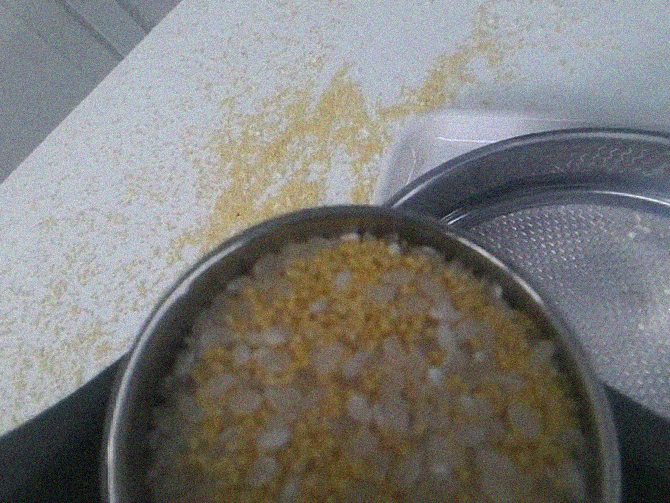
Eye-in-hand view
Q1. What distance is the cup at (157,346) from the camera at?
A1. 0.079 meters

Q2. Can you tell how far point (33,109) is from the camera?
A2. 0.847 meters

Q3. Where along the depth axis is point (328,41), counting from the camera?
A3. 0.369 meters

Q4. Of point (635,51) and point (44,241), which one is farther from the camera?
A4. point (44,241)

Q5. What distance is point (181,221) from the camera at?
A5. 0.351 meters

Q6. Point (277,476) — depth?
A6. 0.063 meters

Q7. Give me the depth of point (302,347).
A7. 0.078 meters

